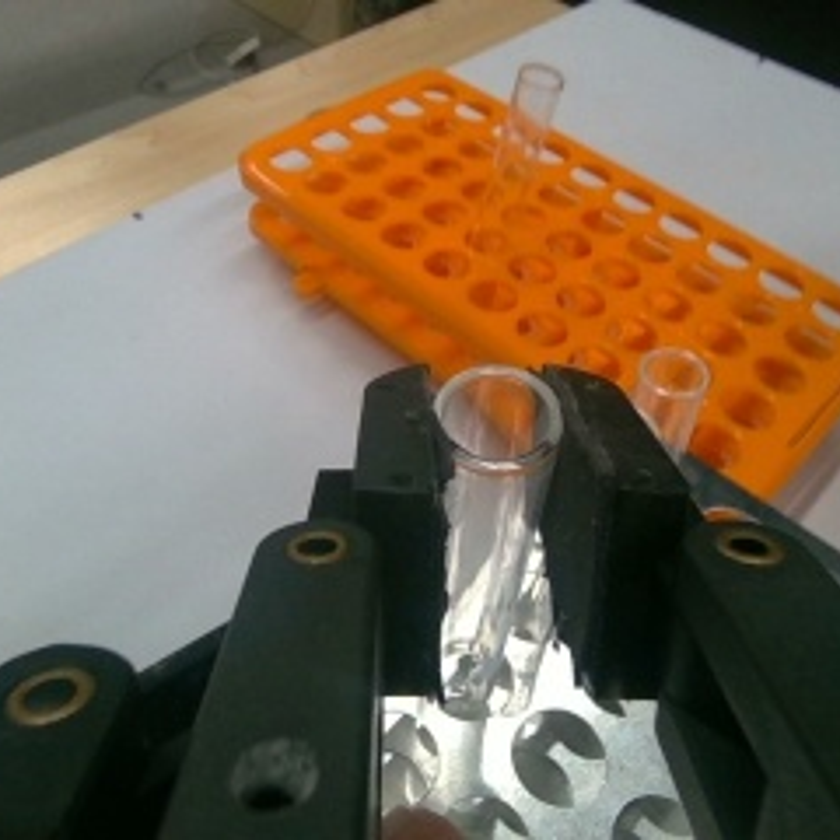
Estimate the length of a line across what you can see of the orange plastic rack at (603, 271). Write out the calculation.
Actual span ≈ 24.2 cm
Edge pixels: (277, 136), (827, 429)
Apparent span = √((827 − 277)² + (429 − 136)²) = 623 px
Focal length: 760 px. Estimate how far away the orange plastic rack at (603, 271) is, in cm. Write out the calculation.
Distance from the camera = focal length × actual span / apparent span = 760 × 24.2 / 623 = 29.5 cm
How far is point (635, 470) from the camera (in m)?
0.082
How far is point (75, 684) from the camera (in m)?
0.061
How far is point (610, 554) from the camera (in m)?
0.080
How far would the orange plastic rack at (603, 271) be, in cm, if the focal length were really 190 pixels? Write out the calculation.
Distance from the camera = focal length × actual span / apparent span = 190 × 24.2 / 623 = 7.4 cm
